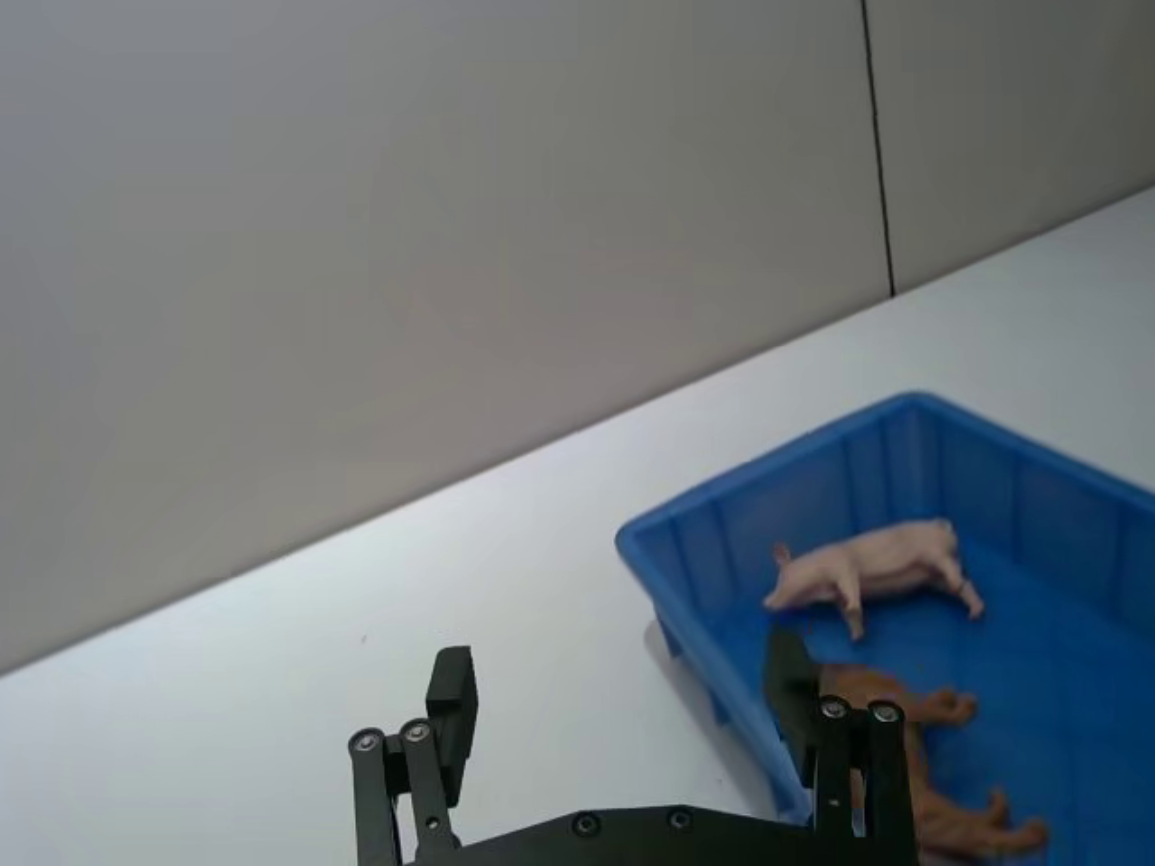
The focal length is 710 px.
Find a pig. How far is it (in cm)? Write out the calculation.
Location: (912, 554)
Edges: (763, 600), (959, 567)
Span in the image = sqrt((959 - 763)^2 + (600 - 567)^2) = 199 px
True span ≈ 8.4 cm
Distance from the camera = focal length * true span / span in the image = 710 * 8.4 / 199 = 30.0 cm
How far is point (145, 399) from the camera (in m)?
0.46
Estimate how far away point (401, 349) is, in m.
0.50
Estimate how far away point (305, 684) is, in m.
0.39
